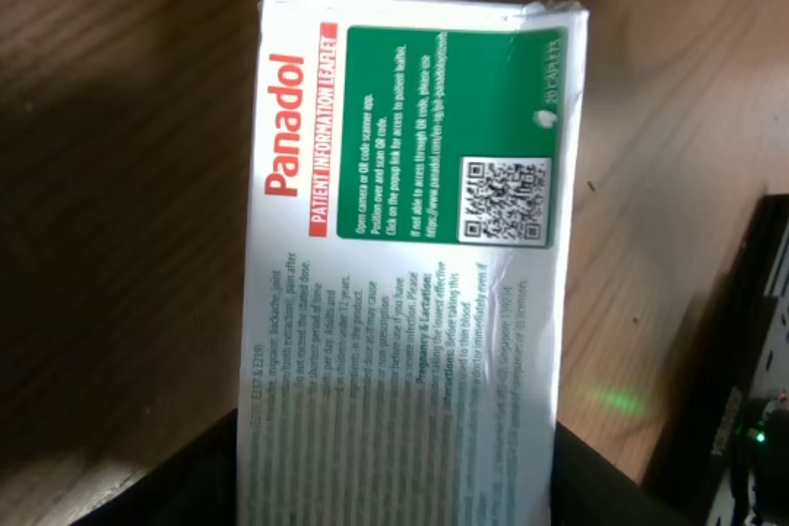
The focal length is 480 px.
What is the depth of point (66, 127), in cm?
9.9
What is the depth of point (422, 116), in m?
0.07
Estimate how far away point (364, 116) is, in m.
0.07
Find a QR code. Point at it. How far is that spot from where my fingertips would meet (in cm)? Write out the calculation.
Where the fingertips would meet: at (379, 430), depth ≈ 9.5 cm
QR code: at (504, 181), depth ≈ 6.7 cm
Forward = object depth − fingertip depth = 6.7 − 9.5 = -2.8 cm
Right of the fingertips ≈ 1.8 cm
Down from the fingertips ≈ -4.5 cm
Straight-line distance = √(forward² + right² + down²) = √((-2.8)² + 1.8² + (-4.5)²) = 5.6 cm
